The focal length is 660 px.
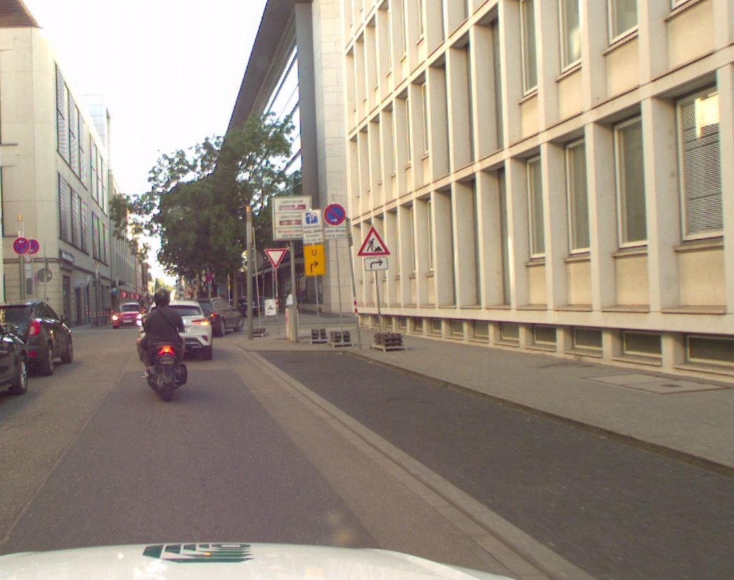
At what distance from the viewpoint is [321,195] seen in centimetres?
4573

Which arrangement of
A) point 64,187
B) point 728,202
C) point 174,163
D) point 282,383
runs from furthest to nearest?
point 174,163, point 64,187, point 282,383, point 728,202

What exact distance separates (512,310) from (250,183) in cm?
2680

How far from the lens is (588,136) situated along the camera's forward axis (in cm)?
1208

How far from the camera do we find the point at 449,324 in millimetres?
18220

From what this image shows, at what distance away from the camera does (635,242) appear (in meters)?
11.6

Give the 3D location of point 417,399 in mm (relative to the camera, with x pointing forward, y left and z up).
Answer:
(9689, -562, -1506)

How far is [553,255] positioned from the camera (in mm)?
13217

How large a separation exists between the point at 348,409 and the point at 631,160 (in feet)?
20.7

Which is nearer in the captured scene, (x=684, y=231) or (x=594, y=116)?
(x=684, y=231)

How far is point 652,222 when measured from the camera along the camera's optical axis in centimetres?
1080

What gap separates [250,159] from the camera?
1465 inches

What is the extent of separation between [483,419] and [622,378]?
2969mm

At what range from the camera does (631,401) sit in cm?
862

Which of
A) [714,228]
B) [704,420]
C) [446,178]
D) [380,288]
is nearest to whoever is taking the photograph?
[704,420]

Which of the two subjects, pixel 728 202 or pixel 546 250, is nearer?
pixel 728 202

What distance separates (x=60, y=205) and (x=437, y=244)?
2893 cm

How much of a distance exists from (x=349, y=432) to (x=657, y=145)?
6262 millimetres

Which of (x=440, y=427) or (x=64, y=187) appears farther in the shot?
(x=64, y=187)

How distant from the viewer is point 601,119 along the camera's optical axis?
11.9 meters

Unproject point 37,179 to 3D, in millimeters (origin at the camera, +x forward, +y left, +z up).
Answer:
(35096, 19243, 6436)

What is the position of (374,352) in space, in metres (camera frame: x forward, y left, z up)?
(15.39, 0.01, -1.40)

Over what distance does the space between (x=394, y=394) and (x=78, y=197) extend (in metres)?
42.8
